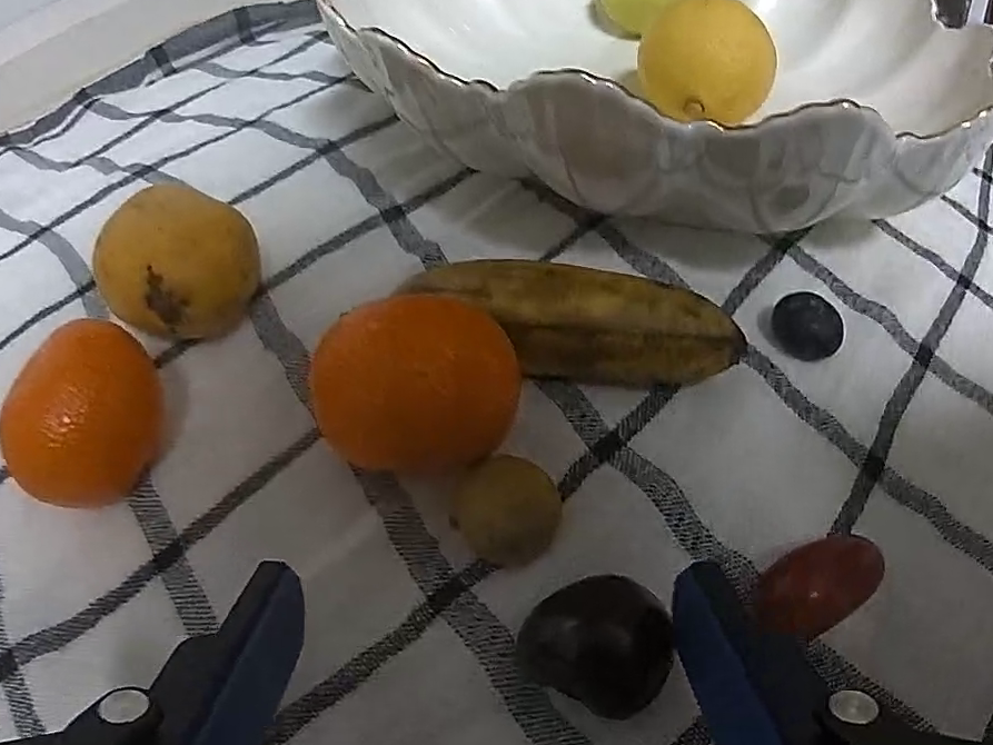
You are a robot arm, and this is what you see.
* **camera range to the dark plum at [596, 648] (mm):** 115
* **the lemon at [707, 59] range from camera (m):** 0.214
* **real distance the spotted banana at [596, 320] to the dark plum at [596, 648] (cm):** 7.8
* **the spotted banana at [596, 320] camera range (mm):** 161
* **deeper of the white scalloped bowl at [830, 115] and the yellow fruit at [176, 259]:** yellow fruit
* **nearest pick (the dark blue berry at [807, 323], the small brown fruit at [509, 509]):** small brown fruit
